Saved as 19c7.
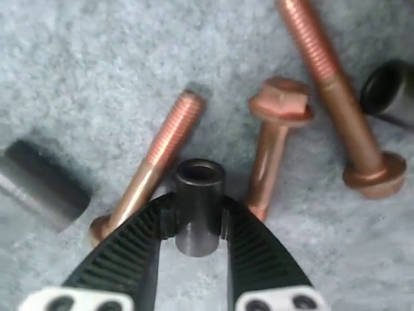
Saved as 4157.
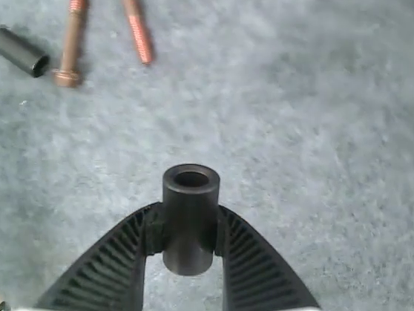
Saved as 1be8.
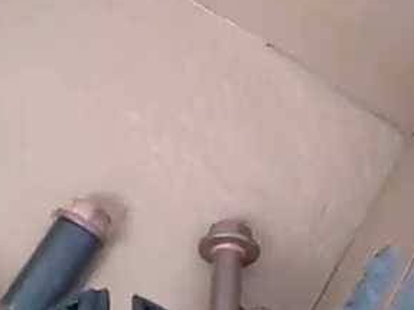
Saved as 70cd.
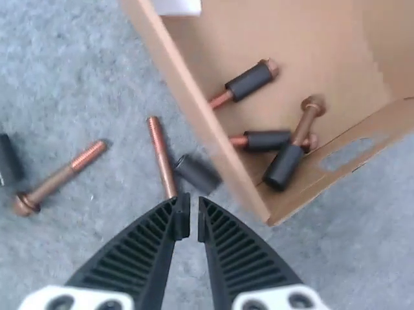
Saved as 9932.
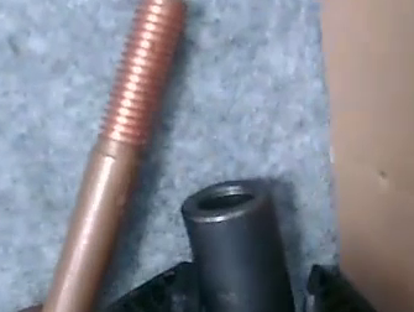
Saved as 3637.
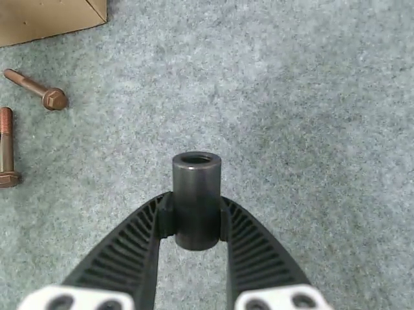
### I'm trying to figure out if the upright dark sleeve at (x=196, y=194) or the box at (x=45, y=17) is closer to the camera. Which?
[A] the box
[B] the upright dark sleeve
[B]

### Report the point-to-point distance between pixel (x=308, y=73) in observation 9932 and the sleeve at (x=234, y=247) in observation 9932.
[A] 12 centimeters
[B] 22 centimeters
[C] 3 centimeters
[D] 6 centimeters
[C]

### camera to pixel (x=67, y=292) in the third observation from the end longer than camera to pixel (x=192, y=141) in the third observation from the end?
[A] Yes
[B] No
[B]

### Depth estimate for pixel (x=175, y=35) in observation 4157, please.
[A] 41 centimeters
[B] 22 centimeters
[B]

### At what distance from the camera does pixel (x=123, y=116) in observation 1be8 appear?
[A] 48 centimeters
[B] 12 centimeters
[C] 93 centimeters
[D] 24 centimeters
[D]

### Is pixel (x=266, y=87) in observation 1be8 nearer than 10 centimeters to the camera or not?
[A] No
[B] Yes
[A]

